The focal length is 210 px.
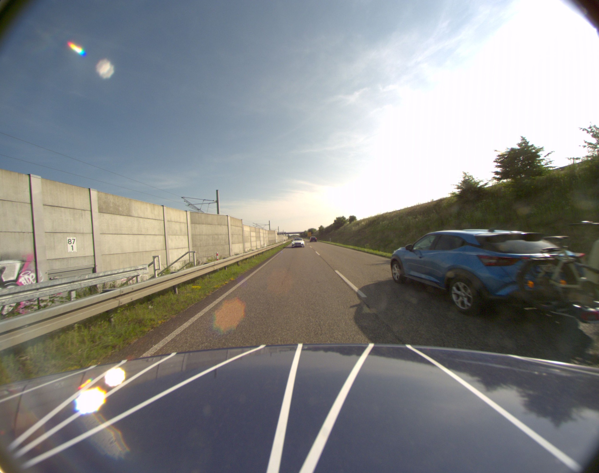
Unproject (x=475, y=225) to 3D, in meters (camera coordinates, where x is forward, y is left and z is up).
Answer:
(13.33, -11.09, 0.86)

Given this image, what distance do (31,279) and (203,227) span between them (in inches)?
474

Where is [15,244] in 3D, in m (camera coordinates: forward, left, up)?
(6.88, 9.32, -0.20)

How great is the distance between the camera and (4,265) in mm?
6589

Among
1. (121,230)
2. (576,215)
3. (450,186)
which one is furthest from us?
(450,186)

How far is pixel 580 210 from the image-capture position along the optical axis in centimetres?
882

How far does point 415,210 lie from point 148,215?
2610 cm

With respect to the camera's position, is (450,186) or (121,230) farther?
(450,186)

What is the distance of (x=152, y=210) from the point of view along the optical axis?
43.9 feet

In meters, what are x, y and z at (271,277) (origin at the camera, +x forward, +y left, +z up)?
(8.95, 1.23, -1.64)

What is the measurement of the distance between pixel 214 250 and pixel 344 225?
1793 inches

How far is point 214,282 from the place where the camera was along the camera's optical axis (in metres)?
7.73

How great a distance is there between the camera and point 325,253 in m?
19.3

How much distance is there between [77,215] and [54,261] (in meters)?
2.04

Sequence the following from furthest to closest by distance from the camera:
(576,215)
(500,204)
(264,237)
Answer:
(264,237), (500,204), (576,215)

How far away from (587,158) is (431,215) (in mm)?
10421

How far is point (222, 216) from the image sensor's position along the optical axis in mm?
21258

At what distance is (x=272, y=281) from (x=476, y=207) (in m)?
15.7

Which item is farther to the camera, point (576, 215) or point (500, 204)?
point (500, 204)

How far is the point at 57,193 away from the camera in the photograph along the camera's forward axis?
820 cm

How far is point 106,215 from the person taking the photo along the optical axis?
10.2m

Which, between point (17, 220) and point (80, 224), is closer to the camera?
point (17, 220)

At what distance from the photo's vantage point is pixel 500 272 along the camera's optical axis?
10.1ft
